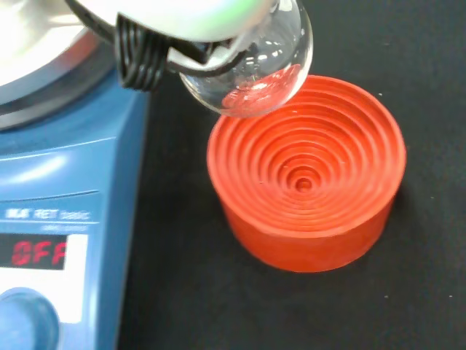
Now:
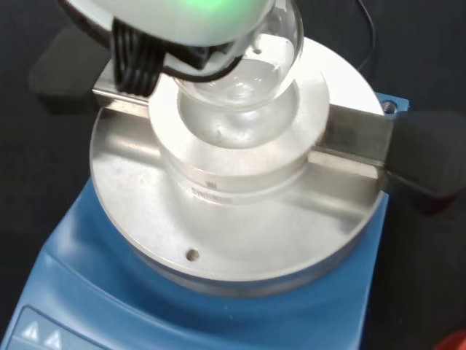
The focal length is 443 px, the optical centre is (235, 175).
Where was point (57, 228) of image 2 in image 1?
out of view
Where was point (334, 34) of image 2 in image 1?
out of view
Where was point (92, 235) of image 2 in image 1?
out of view
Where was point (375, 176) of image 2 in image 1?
out of view
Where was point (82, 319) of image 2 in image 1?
out of view
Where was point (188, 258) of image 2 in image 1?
out of view
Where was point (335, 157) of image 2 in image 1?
out of view
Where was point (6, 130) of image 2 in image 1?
out of view
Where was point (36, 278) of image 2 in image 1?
out of view
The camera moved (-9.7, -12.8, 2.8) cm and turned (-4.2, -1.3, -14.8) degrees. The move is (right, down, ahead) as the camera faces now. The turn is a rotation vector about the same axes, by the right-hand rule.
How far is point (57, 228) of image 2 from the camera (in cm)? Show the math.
Match in image 1: out of view, so can't triangulate
Estimated depth ≈ 22.7 cm
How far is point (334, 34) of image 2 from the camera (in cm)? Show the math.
Match in image 1: out of view, so can't triangulate
Estimated depth ≈ 36.3 cm
